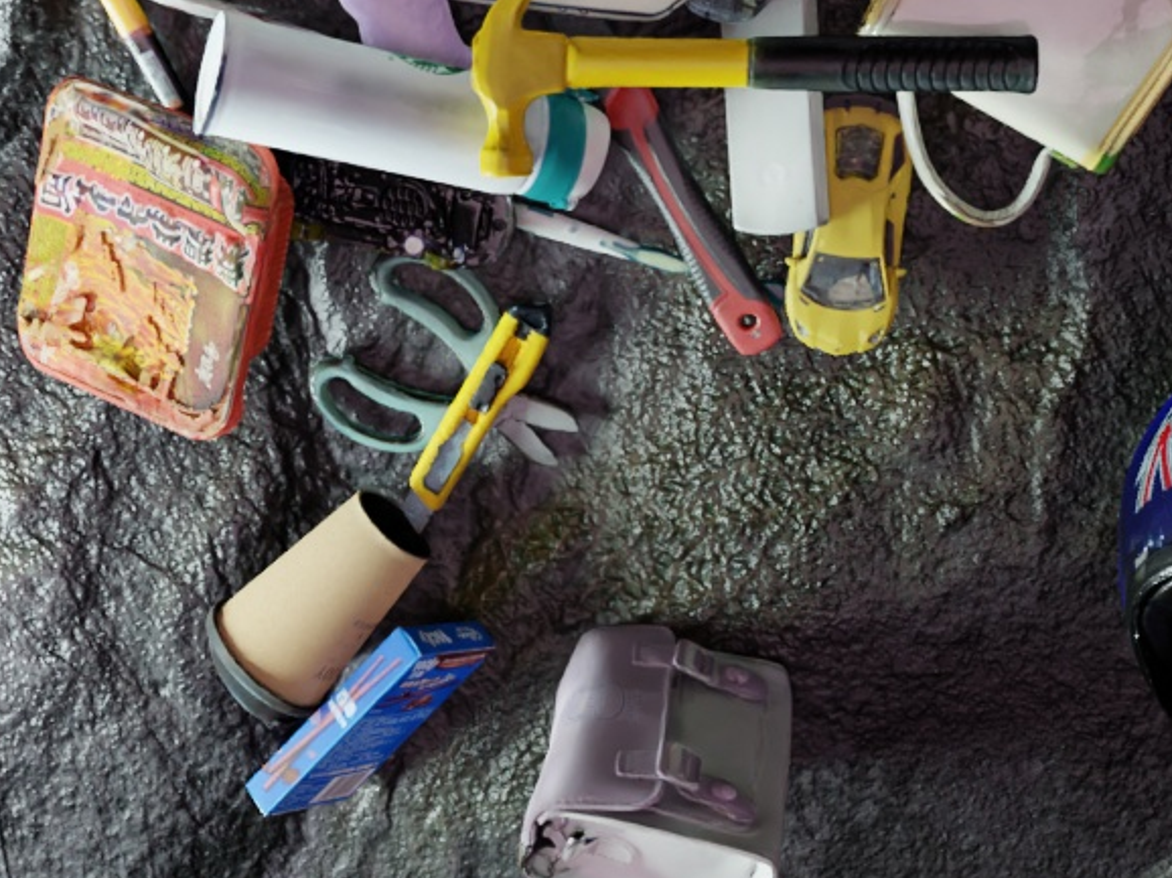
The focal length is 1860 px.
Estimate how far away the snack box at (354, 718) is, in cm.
117.5
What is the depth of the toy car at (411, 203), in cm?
109.8
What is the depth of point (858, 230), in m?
1.052
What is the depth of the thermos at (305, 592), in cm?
115.7
